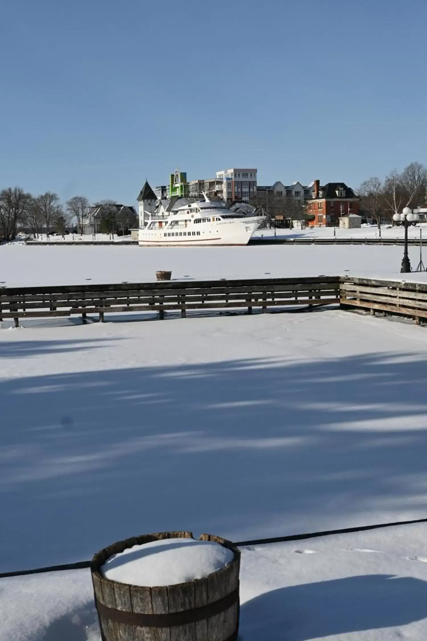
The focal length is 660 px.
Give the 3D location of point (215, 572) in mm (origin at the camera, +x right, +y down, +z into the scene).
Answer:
(8, 1168, 3056)

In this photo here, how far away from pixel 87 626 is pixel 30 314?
15.3m

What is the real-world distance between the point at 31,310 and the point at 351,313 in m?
10.0

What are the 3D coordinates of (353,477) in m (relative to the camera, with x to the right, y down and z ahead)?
(1.38, 1.56, 6.55)

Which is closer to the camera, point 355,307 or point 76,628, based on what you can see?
point 76,628

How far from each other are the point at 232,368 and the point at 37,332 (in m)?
7.08

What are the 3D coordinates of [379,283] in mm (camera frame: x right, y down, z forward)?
(4654, -1048, 18660)

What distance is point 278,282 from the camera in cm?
1982

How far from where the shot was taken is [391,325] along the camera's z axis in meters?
16.8

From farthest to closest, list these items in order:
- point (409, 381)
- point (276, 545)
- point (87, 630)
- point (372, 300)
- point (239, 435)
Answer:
point (372, 300) > point (409, 381) > point (239, 435) > point (276, 545) > point (87, 630)

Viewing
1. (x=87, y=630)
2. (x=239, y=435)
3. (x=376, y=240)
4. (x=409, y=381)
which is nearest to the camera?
(x=87, y=630)

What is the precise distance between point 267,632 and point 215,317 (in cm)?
1568

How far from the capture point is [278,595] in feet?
13.0

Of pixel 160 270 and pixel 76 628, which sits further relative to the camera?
pixel 160 270

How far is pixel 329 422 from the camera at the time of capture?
8.40 meters

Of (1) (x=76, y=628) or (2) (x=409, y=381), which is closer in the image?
(1) (x=76, y=628)

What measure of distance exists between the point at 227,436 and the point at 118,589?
498cm

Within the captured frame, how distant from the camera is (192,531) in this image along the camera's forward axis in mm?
5338

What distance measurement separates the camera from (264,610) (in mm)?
3789

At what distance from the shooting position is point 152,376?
37.3 ft

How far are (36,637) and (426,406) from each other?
688 centimetres

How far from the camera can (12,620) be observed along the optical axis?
12.1 ft

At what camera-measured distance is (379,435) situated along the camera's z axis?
7898 mm
